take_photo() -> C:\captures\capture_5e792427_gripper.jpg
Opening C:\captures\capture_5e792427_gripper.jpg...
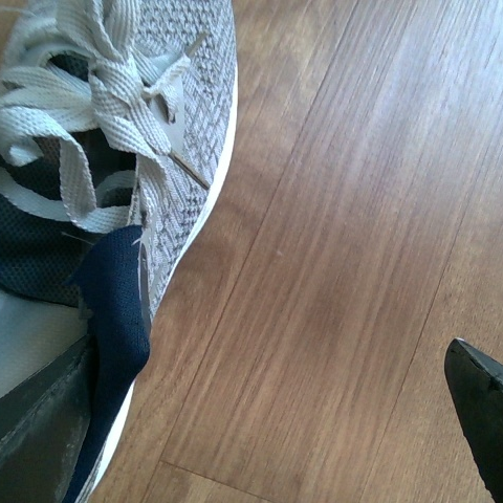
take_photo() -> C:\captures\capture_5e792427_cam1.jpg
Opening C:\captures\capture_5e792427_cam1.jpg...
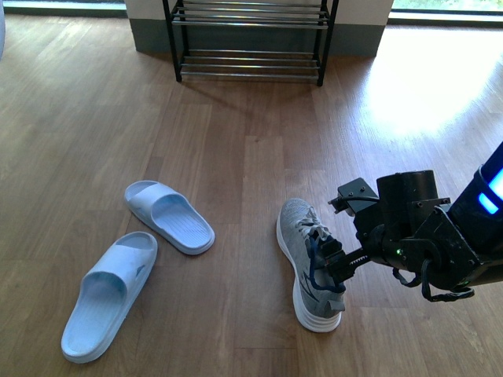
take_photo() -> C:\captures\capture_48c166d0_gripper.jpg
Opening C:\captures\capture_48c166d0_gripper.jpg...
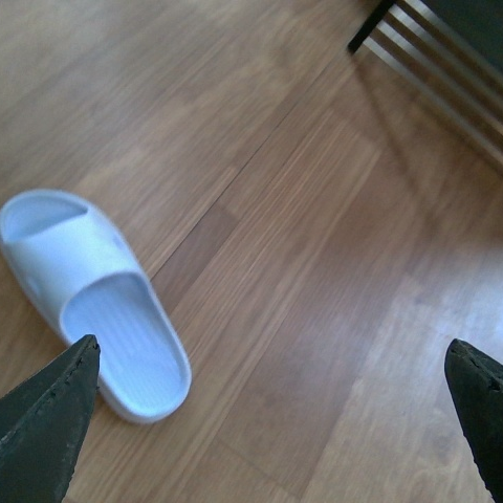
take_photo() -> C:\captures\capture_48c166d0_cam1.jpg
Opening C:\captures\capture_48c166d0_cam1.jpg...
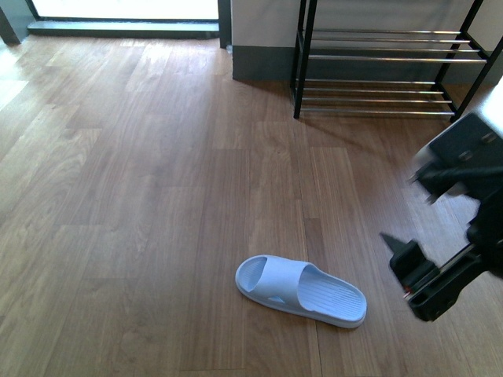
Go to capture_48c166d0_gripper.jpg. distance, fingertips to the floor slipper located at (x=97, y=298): 0.318 metres
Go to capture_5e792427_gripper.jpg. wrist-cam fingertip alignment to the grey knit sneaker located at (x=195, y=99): left by 0.023 metres, then up by 0.045 metres
